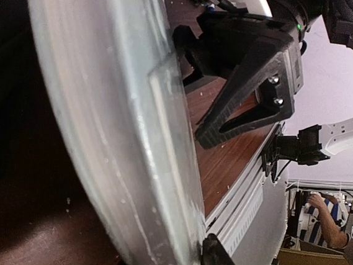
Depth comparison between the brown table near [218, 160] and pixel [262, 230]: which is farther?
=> pixel [262, 230]
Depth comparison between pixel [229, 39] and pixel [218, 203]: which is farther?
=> pixel [218, 203]
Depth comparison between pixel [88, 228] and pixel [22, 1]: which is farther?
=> pixel [88, 228]
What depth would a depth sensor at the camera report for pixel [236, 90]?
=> about 11.8 cm
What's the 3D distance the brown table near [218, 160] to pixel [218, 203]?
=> about 6.3 cm
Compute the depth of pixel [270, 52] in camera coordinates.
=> about 10.7 cm
